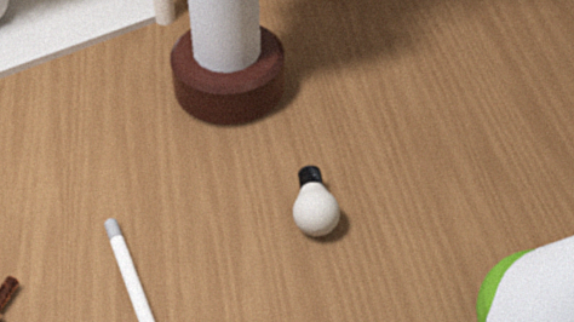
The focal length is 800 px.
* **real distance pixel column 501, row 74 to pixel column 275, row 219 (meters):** 0.200
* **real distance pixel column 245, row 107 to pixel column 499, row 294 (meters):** 0.264
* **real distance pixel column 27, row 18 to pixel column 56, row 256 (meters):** 0.218
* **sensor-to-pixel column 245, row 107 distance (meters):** 0.505
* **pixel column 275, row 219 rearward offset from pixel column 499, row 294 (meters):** 0.195
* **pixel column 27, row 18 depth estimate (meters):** 0.583
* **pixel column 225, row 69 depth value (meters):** 0.499
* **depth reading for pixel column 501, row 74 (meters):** 0.553
